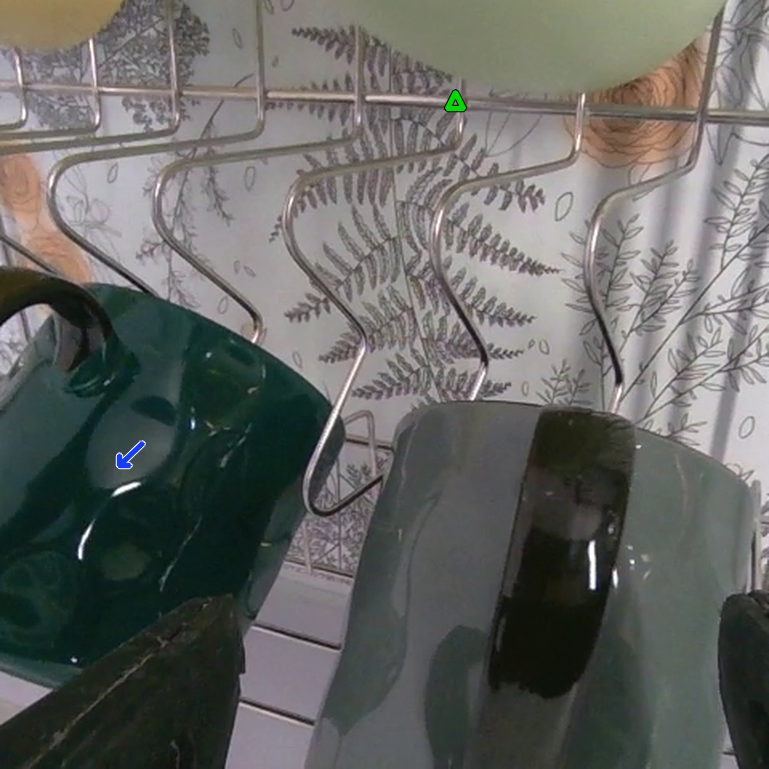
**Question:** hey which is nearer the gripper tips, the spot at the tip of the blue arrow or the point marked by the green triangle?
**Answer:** Closer one's the spot at the tip of the blue arrow.

